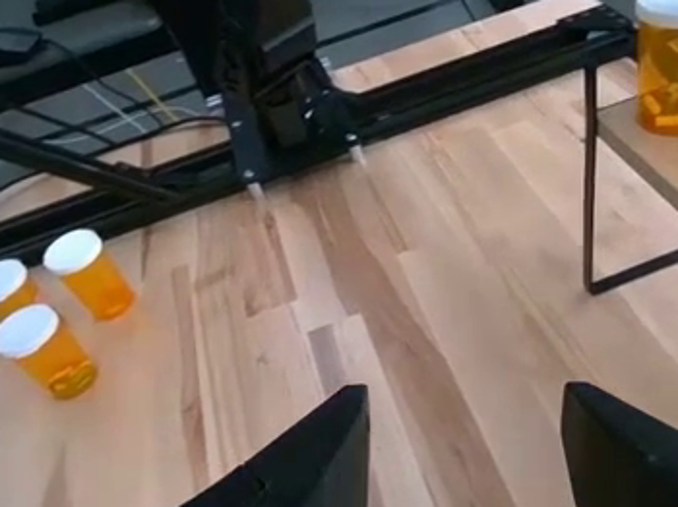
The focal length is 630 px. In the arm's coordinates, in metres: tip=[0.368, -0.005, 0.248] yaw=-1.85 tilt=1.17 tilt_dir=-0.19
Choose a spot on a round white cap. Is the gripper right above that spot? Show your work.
Round white cap: at (24, 331)
Where the gripper would land: below the image
Error right in the image ≈ -0.337 m
Error up in the image ≈ 0.240 m
Image right, in the arm's axes = (cos(yaw), sin(yaw)) = (cos(-1.85), sin(-1.85)) = (-0.276, -0.961)
Image up, in the arm's axes = (-sin(yaw), cos(yaw)) = (0.961, -0.276)
Move = error right × image right + error up × image up = -0.337 × (-0.276, -0.961) + 0.240 × (0.961, -0.276) = (0.324, 0.258) m
New position = tip + move = (0.368, -0.005) + (0.324, 0.258) = (0.692, 0.253) m
Length of the move = √(0.324² + 0.258²) = 0.414 m
Lined up (within 0.02 m)? 0.414 ≥ 0.02, so no
